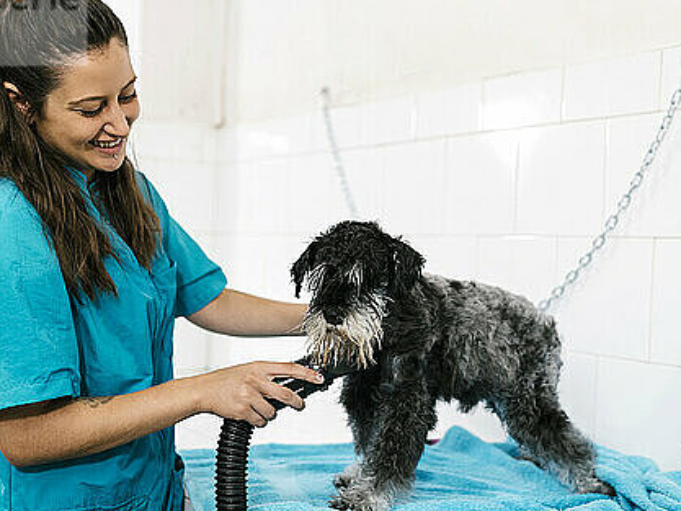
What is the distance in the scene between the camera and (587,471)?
1.21 m

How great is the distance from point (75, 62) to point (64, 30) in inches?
1.6

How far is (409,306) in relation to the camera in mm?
1108

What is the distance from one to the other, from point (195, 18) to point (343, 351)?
1.74 m

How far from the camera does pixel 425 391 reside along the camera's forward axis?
44.6 inches

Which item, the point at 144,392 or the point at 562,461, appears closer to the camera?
the point at 144,392

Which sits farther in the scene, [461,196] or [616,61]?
[461,196]

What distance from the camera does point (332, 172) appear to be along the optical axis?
2.13 metres

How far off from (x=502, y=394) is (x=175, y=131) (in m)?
1.61

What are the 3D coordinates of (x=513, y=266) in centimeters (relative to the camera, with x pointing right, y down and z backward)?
(30, 2, -165)

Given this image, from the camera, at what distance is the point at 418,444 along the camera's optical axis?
1132 mm

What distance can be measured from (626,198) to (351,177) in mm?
742

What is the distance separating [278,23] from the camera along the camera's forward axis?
239cm

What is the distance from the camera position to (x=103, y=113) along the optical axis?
3.53 feet

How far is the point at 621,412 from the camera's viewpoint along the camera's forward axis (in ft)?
4.82

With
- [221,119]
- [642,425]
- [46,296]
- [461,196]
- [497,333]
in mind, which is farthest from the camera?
[221,119]

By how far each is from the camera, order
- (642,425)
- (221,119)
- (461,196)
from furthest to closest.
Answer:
(221,119) > (461,196) > (642,425)

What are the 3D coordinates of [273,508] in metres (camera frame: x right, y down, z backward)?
(-0.08, 0.29, -1.09)

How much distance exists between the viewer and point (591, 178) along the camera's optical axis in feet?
4.96

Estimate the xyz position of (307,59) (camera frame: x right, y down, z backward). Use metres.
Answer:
(-0.08, -0.46, -2.25)

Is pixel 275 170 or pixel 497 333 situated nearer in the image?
pixel 497 333

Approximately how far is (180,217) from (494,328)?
157cm

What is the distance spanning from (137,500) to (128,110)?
460mm
